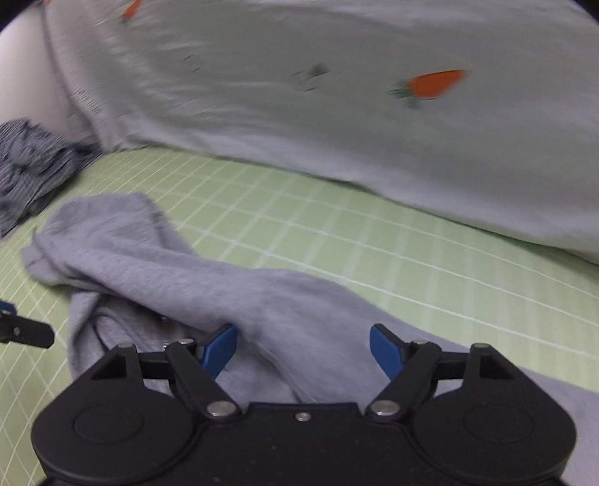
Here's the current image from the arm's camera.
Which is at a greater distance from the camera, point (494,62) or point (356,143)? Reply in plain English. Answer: Point (356,143) sits farther back.
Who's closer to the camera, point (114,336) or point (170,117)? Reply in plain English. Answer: Should be point (114,336).
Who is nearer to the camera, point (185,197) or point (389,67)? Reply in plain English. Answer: Looks like point (389,67).
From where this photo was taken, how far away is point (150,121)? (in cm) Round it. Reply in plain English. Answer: It's 43 cm away.
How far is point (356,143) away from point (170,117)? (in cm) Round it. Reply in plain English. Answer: About 34 cm apart.
